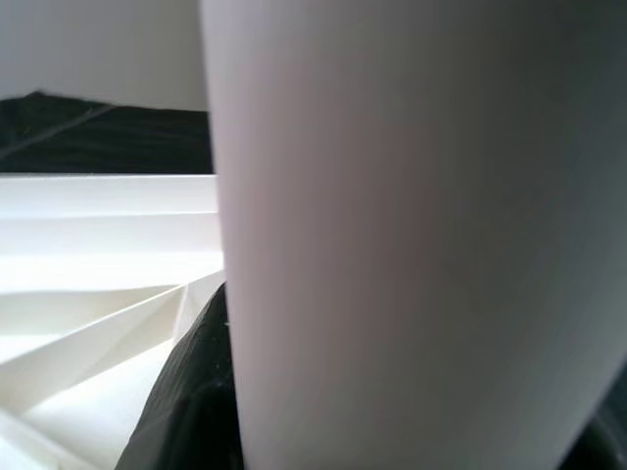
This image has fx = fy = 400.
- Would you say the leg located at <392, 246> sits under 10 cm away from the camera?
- yep
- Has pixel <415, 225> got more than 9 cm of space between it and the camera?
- nope
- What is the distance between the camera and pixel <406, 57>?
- approx. 4.7 cm
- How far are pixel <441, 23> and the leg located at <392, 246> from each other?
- approx. 2.7 cm
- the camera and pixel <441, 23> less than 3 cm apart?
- nope
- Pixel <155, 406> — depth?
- approx. 6.6 cm
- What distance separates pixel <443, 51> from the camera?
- approx. 4.6 cm
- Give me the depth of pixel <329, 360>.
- approx. 6.1 cm
